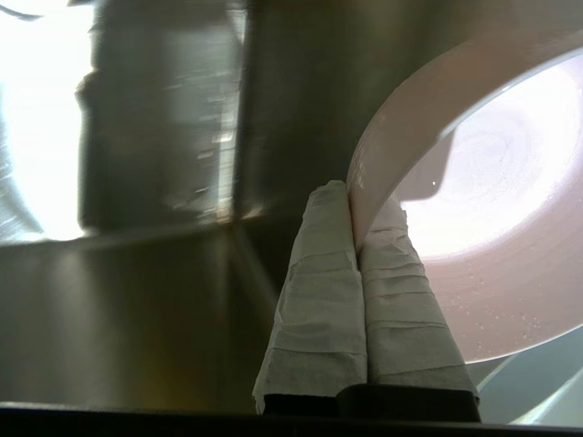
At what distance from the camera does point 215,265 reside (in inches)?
15.27

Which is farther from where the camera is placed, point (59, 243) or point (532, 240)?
point (59, 243)

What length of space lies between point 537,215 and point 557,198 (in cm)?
1.2

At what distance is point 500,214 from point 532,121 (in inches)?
1.93

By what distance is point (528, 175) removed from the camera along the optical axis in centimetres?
17.5

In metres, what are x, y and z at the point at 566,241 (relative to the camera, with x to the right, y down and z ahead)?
(0.128, 0.011, 0.174)

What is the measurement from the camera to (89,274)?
359 millimetres

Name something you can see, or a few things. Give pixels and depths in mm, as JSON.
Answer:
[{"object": "pink bowl", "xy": [528, 201], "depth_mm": 181}]

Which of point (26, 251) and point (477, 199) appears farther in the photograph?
point (26, 251)

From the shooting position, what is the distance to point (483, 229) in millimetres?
189

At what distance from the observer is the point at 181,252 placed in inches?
15.17

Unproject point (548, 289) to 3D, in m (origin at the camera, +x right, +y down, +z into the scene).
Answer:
(0.119, 0.033, 0.174)

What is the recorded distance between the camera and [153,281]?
14.43 inches

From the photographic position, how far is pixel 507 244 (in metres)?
0.19

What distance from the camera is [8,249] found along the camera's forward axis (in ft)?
1.15

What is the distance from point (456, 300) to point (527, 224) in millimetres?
51

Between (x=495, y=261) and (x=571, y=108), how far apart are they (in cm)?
7.8

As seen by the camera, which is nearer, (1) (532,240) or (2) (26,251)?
(1) (532,240)
